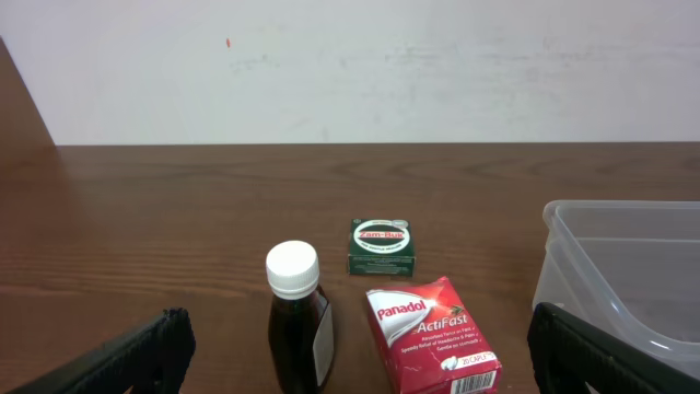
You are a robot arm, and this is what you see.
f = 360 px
<question>If you push the container seen at (620, 268) toward the centre of the photo, on which side of it are you, left or right?
Options: left | right</question>
<answer>right</answer>
<question>Which direction, right or left, would the red Panadol packet seen at (441, 361) travel in this view if relocated farther from the gripper on the same side?
Options: left | right</question>
<answer>right</answer>
<question>Of left or right, which half of the picture contains the part of the container seen at (620, 268)?
Options: left | right</question>
<answer>right</answer>
